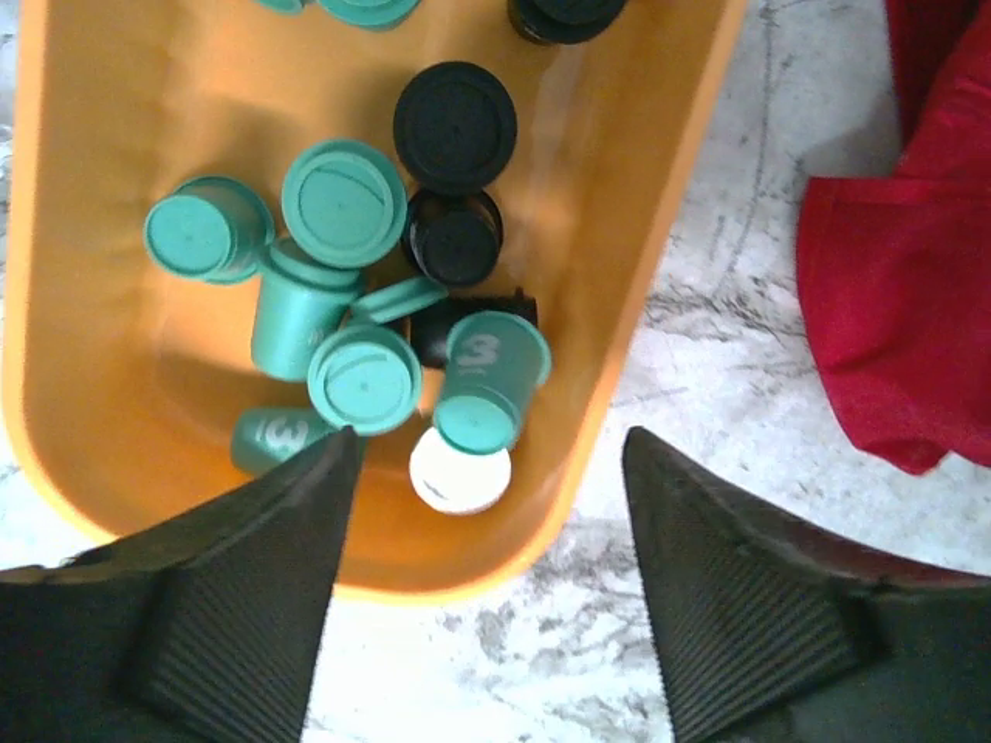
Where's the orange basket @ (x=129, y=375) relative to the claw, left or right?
left

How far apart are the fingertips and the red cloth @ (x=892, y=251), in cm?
18.2 cm

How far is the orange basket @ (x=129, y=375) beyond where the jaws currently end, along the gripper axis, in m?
0.053 m

